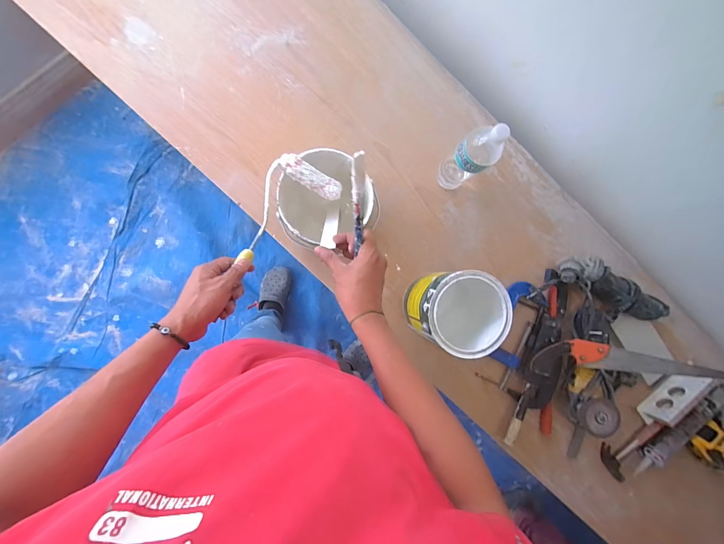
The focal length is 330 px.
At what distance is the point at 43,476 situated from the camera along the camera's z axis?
1.003ft

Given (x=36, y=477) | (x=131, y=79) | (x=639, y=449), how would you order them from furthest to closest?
(x=639, y=449) → (x=131, y=79) → (x=36, y=477)

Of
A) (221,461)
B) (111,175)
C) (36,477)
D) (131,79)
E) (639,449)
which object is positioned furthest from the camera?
(111,175)

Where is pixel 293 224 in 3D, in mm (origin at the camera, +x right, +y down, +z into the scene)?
(-156, -108, 756)

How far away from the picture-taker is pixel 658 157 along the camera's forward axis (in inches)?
46.13

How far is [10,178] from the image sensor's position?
1.270m

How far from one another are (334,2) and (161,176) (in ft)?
3.122

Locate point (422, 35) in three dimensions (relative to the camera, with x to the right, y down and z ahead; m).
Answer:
(0.185, -0.722, 1.016)

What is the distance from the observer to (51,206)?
128.7cm

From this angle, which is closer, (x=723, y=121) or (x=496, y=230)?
(x=496, y=230)

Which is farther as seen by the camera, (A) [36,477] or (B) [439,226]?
(B) [439,226]

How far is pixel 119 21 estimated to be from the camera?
744 mm

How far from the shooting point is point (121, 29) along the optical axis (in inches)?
29.35

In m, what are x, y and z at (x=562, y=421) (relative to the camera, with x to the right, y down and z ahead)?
(0.516, 0.385, 0.857)

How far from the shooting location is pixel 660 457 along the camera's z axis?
851 mm

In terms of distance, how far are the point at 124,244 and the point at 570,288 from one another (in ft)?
5.125

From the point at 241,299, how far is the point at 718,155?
5.354 ft

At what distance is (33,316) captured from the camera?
127.3 cm

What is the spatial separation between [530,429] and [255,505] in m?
0.880

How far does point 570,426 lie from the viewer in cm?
85.7

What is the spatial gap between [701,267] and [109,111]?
7.051 ft

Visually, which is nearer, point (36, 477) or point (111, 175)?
point (36, 477)

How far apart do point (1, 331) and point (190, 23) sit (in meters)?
1.369
